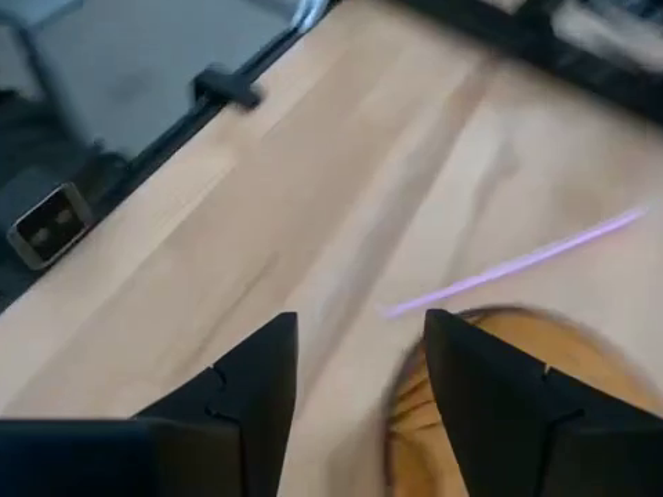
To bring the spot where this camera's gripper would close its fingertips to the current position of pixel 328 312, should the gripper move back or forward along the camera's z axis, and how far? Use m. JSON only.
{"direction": "forward", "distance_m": 0.188}

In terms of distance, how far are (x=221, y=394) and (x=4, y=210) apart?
239mm

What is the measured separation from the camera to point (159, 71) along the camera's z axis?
4.709 feet

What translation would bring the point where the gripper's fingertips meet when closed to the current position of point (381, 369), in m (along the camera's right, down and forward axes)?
(0.025, 0.058, 0.176)

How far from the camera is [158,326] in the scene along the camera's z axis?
10.69 inches

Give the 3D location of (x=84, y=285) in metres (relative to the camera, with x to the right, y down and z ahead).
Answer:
(-0.156, 0.023, 0.276)

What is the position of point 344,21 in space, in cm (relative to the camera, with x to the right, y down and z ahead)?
(1.3, -23.3, 45.9)

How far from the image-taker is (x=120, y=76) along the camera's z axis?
4.566ft

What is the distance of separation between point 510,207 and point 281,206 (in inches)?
7.46

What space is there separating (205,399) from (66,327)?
9.62 inches

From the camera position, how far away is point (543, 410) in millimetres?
61

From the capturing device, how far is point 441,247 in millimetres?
340

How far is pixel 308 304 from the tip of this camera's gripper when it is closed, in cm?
19.1

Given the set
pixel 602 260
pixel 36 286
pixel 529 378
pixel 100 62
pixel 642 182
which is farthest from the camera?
pixel 100 62

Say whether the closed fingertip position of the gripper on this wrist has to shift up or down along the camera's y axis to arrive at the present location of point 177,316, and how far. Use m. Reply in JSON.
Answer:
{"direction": "down", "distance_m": 0.024}

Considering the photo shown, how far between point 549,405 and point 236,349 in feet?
0.167

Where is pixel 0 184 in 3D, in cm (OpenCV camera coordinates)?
(-35.7, -6.9, 46.6)

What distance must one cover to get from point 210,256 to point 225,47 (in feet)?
4.780

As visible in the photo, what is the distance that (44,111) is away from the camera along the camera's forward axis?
21.16 inches

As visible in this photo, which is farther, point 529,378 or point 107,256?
point 107,256

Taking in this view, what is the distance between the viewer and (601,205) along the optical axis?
394mm

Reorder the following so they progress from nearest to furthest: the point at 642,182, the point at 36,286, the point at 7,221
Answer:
the point at 7,221, the point at 36,286, the point at 642,182

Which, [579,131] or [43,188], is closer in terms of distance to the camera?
[43,188]

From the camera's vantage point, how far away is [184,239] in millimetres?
304

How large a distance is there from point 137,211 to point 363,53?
27.0cm

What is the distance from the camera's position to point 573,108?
457mm

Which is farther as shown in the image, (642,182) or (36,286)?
(642,182)
